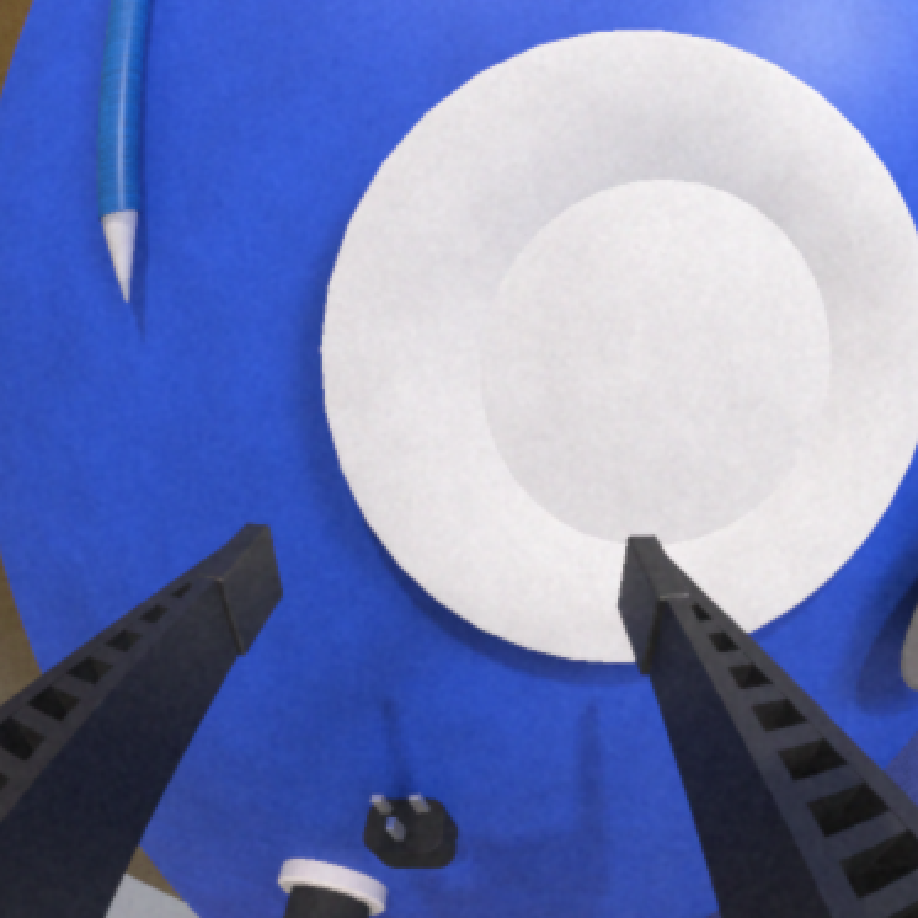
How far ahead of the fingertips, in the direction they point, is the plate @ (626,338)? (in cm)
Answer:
Roughly 5.7 cm.
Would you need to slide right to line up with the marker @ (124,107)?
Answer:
No
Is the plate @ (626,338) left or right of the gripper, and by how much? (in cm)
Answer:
5.0 cm to the right, approximately.
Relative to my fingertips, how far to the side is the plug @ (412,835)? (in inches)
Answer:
1.4 in to the left.
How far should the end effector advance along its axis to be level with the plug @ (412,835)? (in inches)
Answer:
1.6 in from the fingertips.
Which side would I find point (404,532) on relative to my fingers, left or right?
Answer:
Left.
